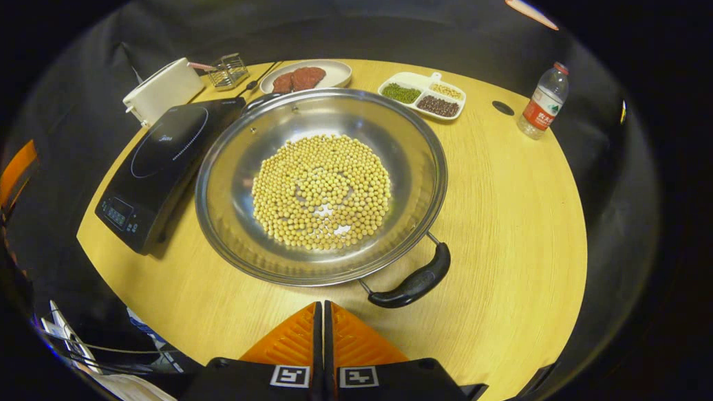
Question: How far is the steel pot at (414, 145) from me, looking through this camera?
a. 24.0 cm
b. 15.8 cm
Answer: a

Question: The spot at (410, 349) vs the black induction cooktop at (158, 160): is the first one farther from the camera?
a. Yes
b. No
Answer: b

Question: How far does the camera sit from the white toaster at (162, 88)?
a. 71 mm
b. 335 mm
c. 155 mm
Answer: b

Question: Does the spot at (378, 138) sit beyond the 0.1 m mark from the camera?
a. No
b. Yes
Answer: b

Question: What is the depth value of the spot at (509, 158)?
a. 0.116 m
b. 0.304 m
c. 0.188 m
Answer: b

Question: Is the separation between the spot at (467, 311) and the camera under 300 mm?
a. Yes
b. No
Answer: a

